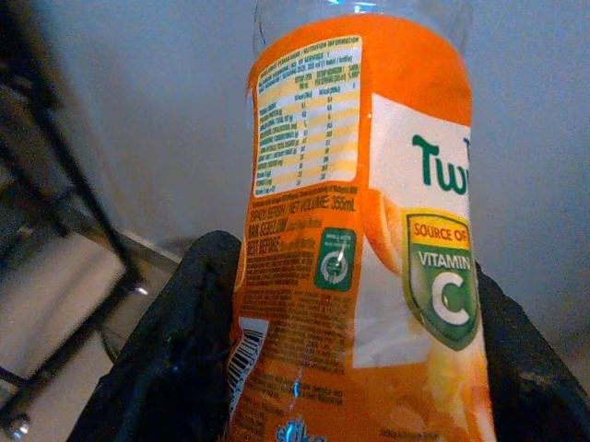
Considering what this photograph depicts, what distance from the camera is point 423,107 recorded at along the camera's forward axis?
2.53 inches

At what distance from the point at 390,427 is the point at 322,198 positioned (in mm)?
37

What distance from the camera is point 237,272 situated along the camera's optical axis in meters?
0.074

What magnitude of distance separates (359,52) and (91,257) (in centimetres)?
94.3

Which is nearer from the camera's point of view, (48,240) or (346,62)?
(346,62)

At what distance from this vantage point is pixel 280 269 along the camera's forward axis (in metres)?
0.065

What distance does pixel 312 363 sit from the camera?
59mm

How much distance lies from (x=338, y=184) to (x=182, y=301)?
0.112ft

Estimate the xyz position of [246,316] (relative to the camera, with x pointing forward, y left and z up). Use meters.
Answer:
(0.068, 0.009, -0.018)

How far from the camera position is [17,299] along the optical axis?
0.806 m

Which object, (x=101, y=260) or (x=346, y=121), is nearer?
(x=346, y=121)

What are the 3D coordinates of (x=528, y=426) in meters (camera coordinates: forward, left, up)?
(0.059, -0.037, -0.033)

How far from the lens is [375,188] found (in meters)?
0.062

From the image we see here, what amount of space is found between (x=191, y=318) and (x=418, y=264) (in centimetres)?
3.9

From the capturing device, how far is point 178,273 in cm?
7.4

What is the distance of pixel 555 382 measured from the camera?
0.186 feet

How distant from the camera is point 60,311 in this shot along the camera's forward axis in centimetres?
79.2

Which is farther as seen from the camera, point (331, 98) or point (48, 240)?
point (48, 240)

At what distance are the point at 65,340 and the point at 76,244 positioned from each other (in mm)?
229

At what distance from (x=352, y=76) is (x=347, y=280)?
3.5 centimetres

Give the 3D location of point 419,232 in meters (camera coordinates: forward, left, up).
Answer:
(0.061, -0.020, -0.003)
